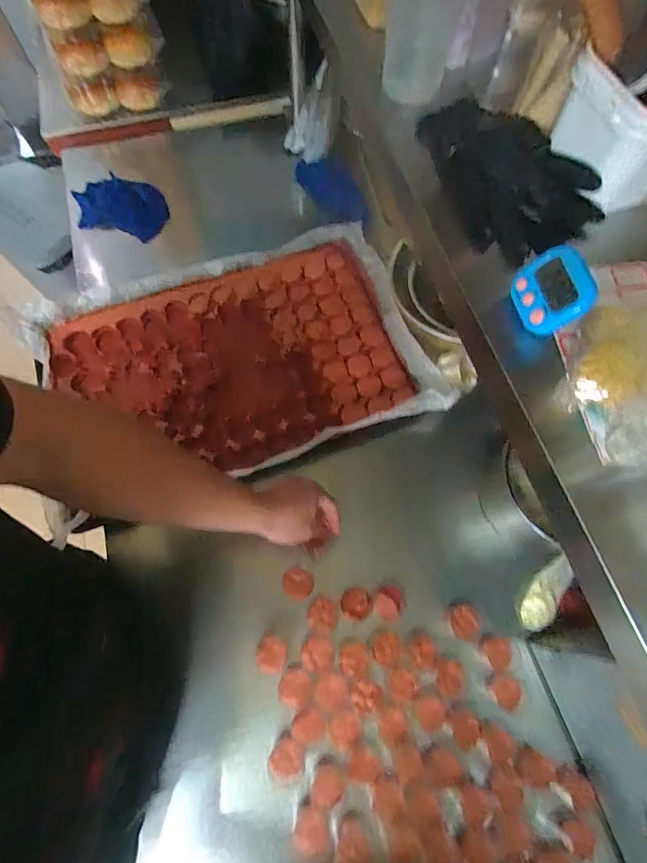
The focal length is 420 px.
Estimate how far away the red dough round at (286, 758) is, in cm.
52.4
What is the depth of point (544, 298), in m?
0.378
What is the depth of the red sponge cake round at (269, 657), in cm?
57.3
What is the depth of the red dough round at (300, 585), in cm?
59.9
